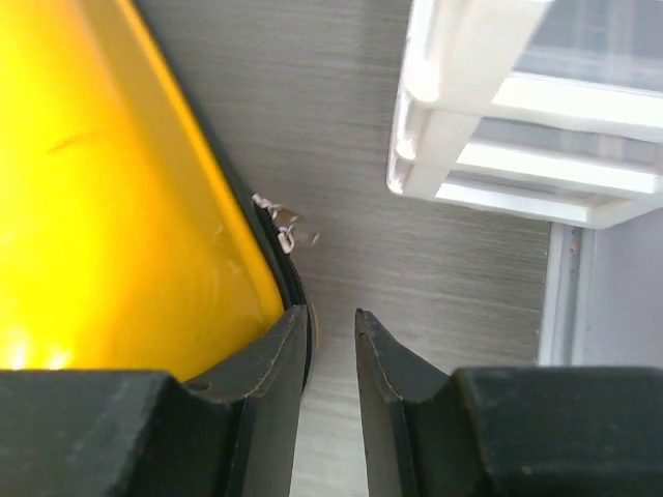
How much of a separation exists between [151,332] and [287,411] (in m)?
0.077

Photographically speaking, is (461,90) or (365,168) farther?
(365,168)

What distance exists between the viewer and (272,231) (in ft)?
0.939

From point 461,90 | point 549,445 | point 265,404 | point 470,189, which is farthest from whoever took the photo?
point 470,189

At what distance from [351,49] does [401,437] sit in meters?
0.321

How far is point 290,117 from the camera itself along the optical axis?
314 millimetres

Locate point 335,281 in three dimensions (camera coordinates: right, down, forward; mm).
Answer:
(1, 24, 297)

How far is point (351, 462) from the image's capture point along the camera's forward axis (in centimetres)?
28.2

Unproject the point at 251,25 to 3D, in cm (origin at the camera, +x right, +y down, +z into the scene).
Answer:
(-6.6, -17.8, 32.2)

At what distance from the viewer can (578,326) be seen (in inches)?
10.63

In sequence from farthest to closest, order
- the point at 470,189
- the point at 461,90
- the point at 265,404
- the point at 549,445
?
the point at 470,189 → the point at 461,90 → the point at 265,404 → the point at 549,445

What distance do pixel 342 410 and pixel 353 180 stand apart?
0.167m

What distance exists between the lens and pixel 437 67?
14.4cm

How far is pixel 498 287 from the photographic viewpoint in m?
0.289

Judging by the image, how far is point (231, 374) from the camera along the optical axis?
8.7cm

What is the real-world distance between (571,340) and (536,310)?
29 mm

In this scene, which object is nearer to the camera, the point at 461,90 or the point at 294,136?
the point at 461,90

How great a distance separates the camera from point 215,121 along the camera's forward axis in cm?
31.5

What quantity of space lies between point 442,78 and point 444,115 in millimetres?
28

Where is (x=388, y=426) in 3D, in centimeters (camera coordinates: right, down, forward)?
(0.9, 2.9, 6.5)

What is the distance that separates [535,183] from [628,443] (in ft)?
0.860

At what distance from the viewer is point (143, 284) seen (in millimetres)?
161

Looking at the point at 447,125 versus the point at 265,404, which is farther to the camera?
the point at 447,125
